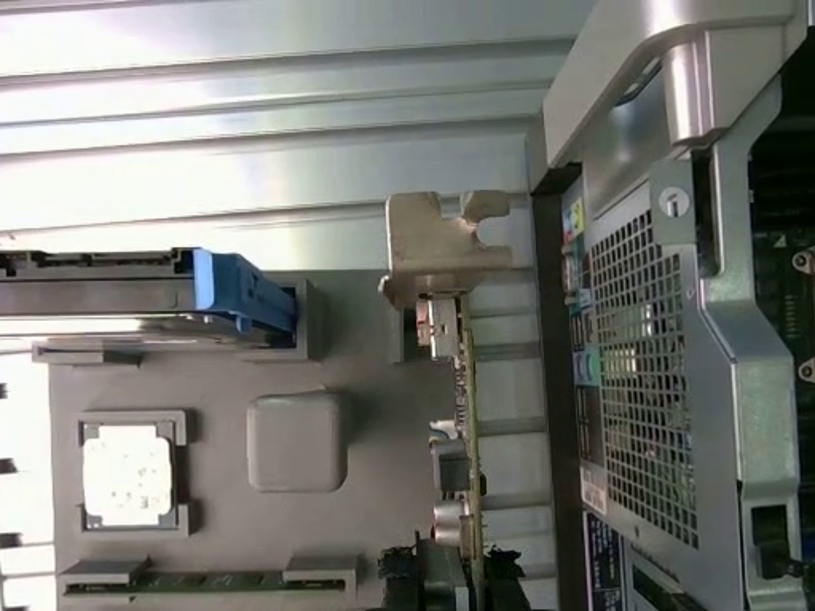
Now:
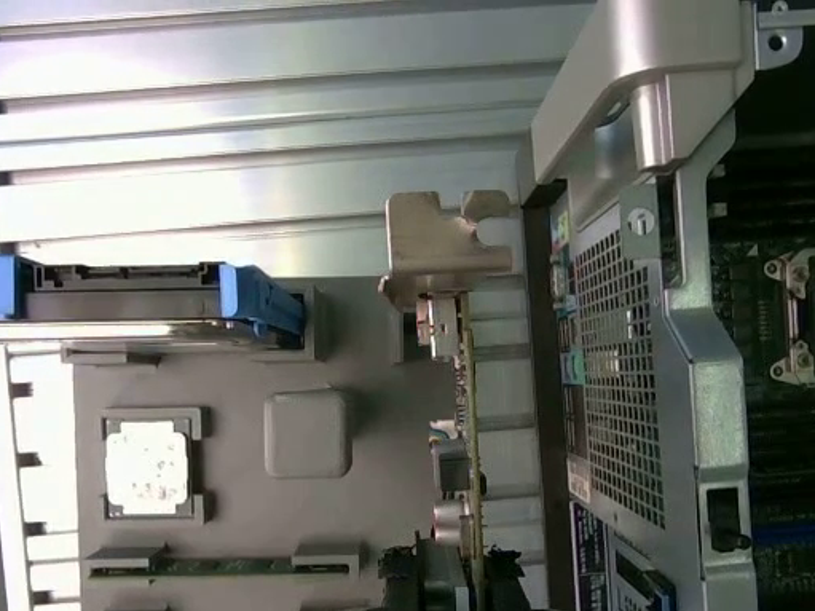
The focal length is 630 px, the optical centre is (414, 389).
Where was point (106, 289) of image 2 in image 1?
[66, 278]
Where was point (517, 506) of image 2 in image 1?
[525, 516]
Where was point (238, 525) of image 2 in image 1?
[226, 537]
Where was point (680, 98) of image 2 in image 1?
[721, 58]
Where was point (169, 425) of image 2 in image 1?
[152, 429]
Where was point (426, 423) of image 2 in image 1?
[426, 424]
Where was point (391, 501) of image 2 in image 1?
[391, 511]
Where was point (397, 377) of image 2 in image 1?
[396, 377]
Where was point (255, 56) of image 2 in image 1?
[245, 33]
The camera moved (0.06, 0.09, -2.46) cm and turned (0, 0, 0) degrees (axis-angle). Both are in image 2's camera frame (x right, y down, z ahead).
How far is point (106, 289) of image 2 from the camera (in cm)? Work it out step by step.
Match in image 1: (66, 278)
Lens distortion: small
Corrected for the turn = (66, 278) rotated by (0, 0, 0) degrees = (66, 278)
Parallax in x = 66 - 106 = -40 px
Pixels from centre = 66 - 414 = -348 px
Depth = (focal length * move right - pixels from centre * move ahead) / parallax = (630 * 0.06 - (-348) * (-2.46)) / (-40) = (37.8 - 856.08) / (-40) = -818.28 / (-40) = 20.5 cm
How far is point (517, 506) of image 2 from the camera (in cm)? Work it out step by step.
Match in image 1: (525, 516)
Lens distortion: small
Corrected for the turn = (525, 516) rotated by (0, 0, 0) degrees = (525, 516)
Parallax in y = 516 - 506 = 10 px
Pixels from centre = 516 - 389 = 127 px
Depth = (focal length * move down - pixels from centre * move ahead) / parallax = (630 * 0.09 - 127 * (-2.46)) / 10 = (56.7 - (-312.42)) / 10 = 369.12 / 10 = 36.9 cm
